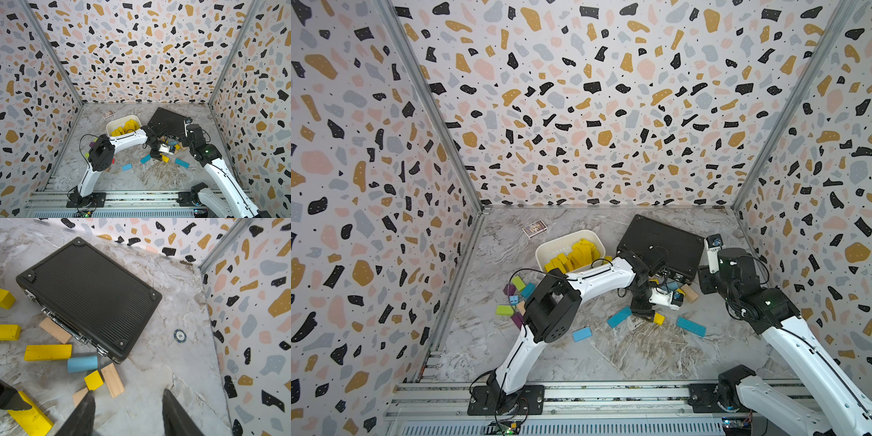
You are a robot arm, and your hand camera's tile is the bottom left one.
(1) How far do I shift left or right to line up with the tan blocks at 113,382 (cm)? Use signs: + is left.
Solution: 3.5
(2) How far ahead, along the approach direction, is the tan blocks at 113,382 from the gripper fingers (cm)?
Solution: 13.2
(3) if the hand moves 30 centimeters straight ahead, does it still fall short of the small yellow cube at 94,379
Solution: No.
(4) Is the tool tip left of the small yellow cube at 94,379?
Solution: No.
